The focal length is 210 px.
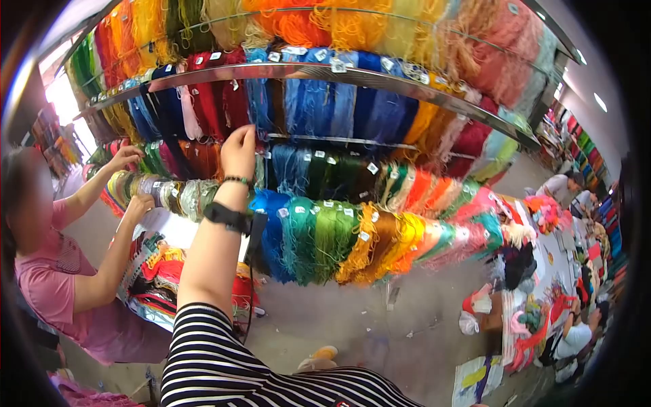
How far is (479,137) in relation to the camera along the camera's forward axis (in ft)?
1.302

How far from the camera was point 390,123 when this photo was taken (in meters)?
0.438

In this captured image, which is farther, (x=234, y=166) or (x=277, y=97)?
(x=277, y=97)

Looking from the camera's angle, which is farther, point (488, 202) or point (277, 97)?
point (488, 202)

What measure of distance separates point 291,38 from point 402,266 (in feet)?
2.226

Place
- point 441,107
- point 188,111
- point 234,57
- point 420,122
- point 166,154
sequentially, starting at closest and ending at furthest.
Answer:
point 234,57 < point 441,107 < point 420,122 < point 188,111 < point 166,154

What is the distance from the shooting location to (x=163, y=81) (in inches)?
26.08

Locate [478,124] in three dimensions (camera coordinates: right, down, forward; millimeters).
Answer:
(400, -203, 377)

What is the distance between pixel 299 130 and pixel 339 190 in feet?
0.758

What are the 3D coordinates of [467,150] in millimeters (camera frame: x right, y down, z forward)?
(392, -144, 433)

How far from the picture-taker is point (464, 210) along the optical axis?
0.597 meters

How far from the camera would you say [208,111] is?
1.542 feet

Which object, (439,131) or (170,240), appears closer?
(439,131)

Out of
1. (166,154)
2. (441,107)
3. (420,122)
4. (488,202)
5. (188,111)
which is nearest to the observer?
(441,107)

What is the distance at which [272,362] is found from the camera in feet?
3.541

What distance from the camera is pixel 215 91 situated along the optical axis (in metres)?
0.424

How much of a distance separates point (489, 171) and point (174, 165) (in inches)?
44.20

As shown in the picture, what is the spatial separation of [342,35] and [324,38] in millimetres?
48

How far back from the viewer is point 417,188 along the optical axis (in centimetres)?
59.1

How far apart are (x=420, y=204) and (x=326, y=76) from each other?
529mm

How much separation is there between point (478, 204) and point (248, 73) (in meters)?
1.844

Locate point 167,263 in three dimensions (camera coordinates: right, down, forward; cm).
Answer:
(-42.3, 16.3, 45.5)

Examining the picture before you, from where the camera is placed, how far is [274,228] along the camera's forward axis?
0.524 m
